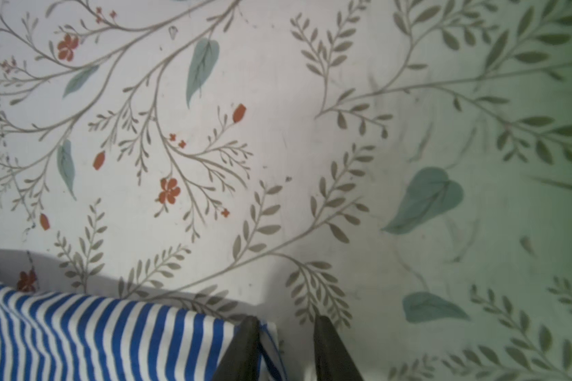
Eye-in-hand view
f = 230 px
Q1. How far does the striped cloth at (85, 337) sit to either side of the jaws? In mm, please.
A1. 101 mm left

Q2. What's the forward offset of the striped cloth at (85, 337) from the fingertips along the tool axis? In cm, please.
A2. about 1.0 cm

